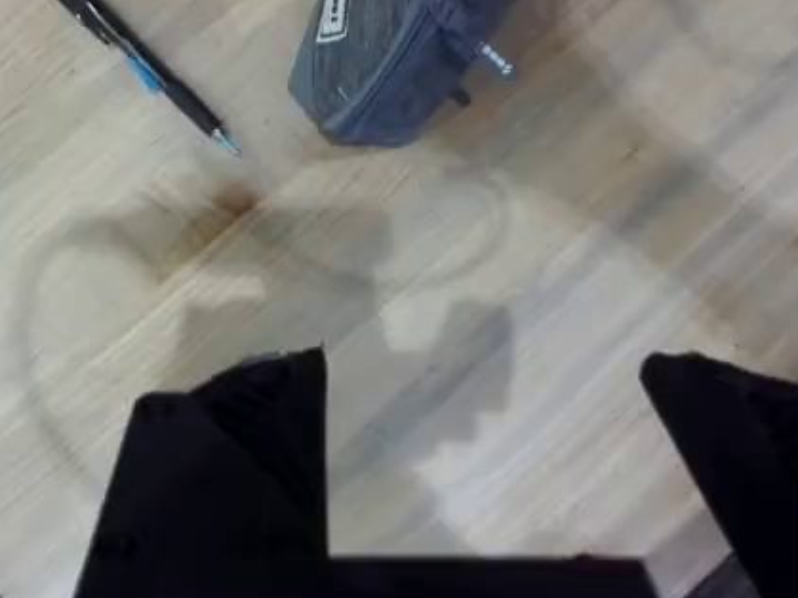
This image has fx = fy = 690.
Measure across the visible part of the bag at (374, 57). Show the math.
Real size ≈ 10.9 cm
Edge pixels: (296, 57), (503, 57)
Size in the image = 503 - 296 = 207 px
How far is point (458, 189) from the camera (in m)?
0.407
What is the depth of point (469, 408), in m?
0.414
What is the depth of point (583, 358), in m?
0.423
